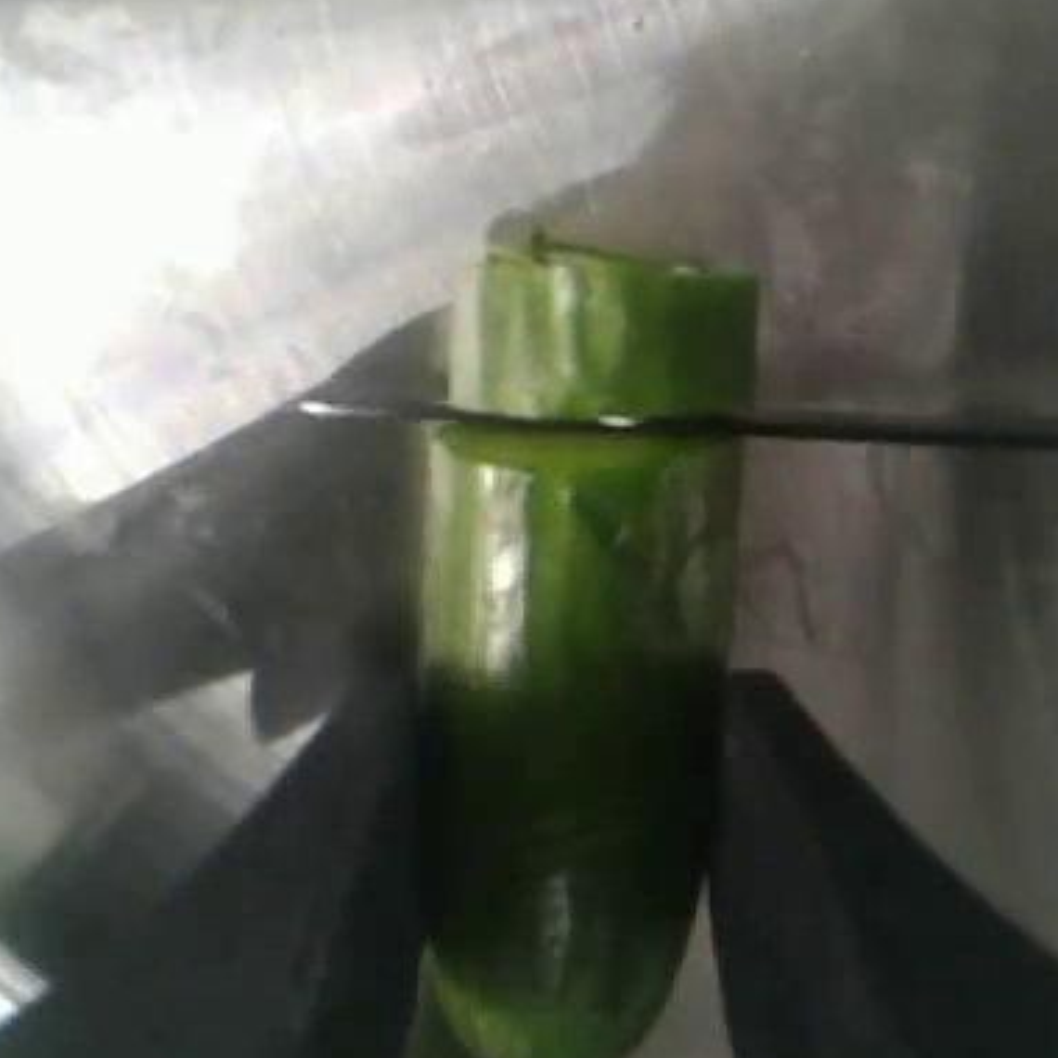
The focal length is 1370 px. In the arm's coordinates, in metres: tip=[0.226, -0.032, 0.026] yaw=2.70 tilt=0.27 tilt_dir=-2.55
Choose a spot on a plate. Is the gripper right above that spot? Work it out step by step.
Plate: pixel (57, 302)
Spot straight below the gripper: (568, 771)
Error right in the image ≈ -0.042 m
Error up in the image ≈ 0.041 m
Image right, in the arm's axes = (cos(yaw), sin(yaw)) = (cos(2.70), sin(2.70)) = (-0.904, 0.427)
Image up, in the arm's axes = (-sin(yaw), cos(yaw)) = (-0.427, -0.904)
Move = error right * image right + error up * image up = -0.042 * (-0.904, 0.427) + 0.041 * (-0.427, -0.904) = (0.020, -0.055) m
New position = tip + move = (0.226, -0.032) + (0.020, -0.055) = (0.246, -0.087) m
Distance to move = sqrt(0.020^2 + (-0.055)^2) = 0.059 m
Lined up (within 0.02 m)? 0.059 >= 0.02, so no
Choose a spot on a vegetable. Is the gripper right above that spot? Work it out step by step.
Vegetable: pixel (580, 722)
Spot straight below the gripper: (568, 771)
Error right in the image ≈ -0.002 m
Error up in the image ≈ 0.011 m
Image right, in the arm's axes = (cos(yaw), sin(yaw)) = (cos(2.70), sin(2.70)) = (-0.904, 0.427)
Image up, in the arm's axes = (-sin(yaw), cos(yaw)) = (-0.427, -0.904)
Move = error right * image right + error up * image up = -0.002 * (-0.904, 0.427) + 0.011 * (-0.427, -0.904) = (-0.003, -0.011) m
New position = tip + move = (0.226, -0.032) + (-0.003, -0.011) = (0.223, -0.043) m
Distance to move = sqrt((-0.003)^2 + (-0.011)^2) = 0.011 m
Lined up (within 0.02 m)? 0.011 < 0.02, so yes
